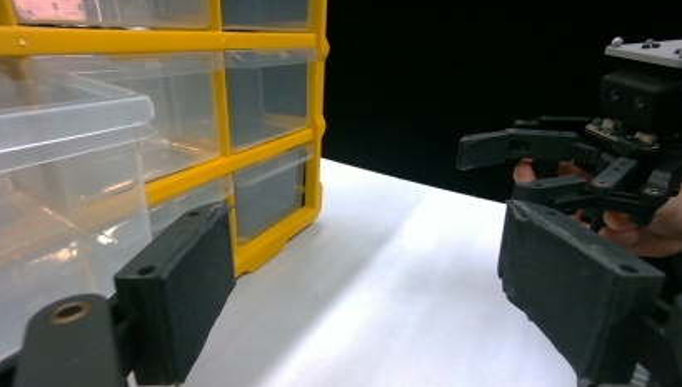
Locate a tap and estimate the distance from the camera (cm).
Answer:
There isn't a tap in this view.
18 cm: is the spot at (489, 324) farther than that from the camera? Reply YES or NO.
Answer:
YES.
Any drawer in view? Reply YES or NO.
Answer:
YES.
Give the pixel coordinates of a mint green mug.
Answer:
I don't see the mint green mug anywhere in the frame.
